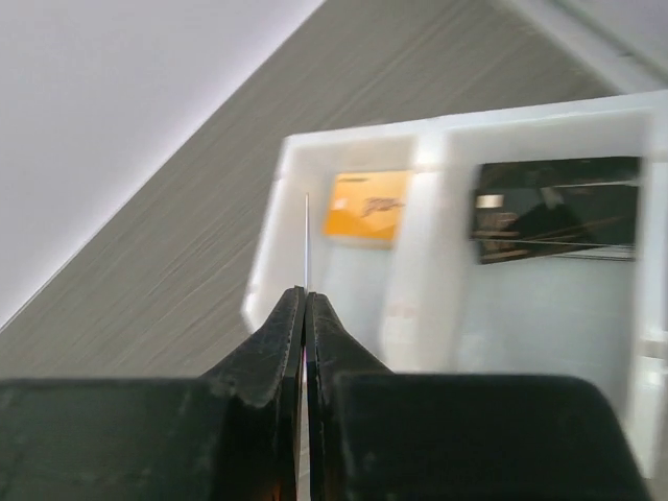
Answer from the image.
distance camera the spot at pixel [485, 64] Answer: approx. 14.4 in
For the thin dark card at [306, 235] and the spot at pixel [164, 343], whose distance to the camera is larger? Answer: the spot at pixel [164, 343]
How far from the camera would you say the spot at pixel [543, 300] is? Answer: approx. 11.5 in
Who is nearer to the camera, the orange card at [368, 207] or the spot at pixel [197, 100]? Answer: the orange card at [368, 207]
Please report the distance between the lens and the spot at pixel [319, 247]. Answer: approx. 14.8 in
Estimate the real-world distance between the thin dark card at [306, 235] and the spot at pixel [485, 64]. Answer: approx. 7.8 in
How far into the scene is the spot at pixel [98, 198], counting from the camera? Answer: approx. 23.7 in
